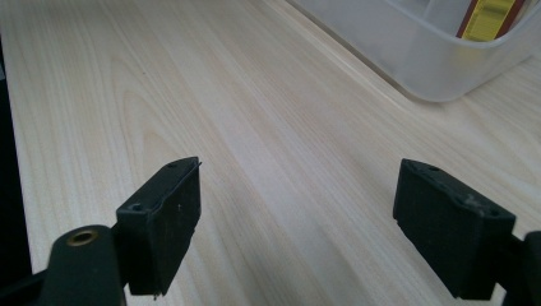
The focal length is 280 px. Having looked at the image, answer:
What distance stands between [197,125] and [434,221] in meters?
0.137

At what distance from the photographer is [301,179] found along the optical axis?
151 millimetres

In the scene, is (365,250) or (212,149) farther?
(212,149)

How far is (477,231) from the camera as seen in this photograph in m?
0.061

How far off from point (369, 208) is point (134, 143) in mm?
138

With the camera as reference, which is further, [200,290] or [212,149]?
[212,149]

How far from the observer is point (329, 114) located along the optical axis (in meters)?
0.178

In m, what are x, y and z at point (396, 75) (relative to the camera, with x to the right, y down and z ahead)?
(0.084, -0.051, 0.184)

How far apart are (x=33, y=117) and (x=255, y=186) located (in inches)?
5.95

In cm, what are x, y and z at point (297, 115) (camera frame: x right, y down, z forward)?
(1.8, -2.4, 17.7)

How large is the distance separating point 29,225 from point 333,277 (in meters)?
0.150

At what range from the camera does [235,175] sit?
153 millimetres

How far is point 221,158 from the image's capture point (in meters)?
0.159

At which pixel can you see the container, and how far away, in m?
[414, 51], 0.160 m

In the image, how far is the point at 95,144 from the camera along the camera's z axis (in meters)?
0.164

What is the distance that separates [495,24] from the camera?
0.148 m

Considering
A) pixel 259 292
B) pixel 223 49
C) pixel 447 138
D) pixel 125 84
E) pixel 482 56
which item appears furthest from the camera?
pixel 223 49

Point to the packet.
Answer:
[488, 15]

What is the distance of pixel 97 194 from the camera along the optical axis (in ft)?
0.480
